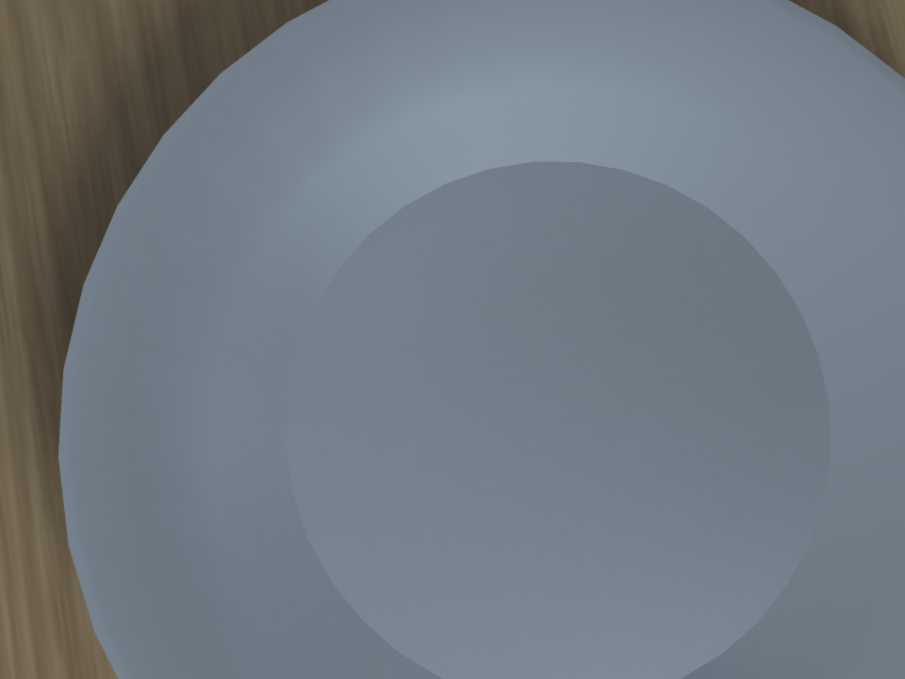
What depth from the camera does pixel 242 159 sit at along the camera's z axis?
29.6 centimetres

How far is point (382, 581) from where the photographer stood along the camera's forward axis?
292mm

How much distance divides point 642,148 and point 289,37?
9.3 centimetres

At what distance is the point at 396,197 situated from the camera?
1.005 feet

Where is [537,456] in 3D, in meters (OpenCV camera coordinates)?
(0.021, 0.029, 0.296)

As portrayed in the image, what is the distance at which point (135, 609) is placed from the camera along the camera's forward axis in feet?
0.901

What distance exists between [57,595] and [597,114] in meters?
0.180

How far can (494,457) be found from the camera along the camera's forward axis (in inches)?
11.67

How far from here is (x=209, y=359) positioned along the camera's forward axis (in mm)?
293

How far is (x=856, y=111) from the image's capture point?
0.970 ft

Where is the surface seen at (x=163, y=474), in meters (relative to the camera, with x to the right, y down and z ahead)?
(-0.068, 0.032, 0.285)

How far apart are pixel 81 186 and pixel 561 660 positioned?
0.559 feet

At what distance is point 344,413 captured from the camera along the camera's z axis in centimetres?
29.8

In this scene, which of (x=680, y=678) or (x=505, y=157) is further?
(x=505, y=157)

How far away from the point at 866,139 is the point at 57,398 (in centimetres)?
21.1

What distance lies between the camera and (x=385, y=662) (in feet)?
0.942

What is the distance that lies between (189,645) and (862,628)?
6.17 inches

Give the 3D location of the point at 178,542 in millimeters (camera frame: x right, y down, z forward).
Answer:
(-64, 48, 283)

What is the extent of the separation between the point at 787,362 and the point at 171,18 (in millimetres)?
183
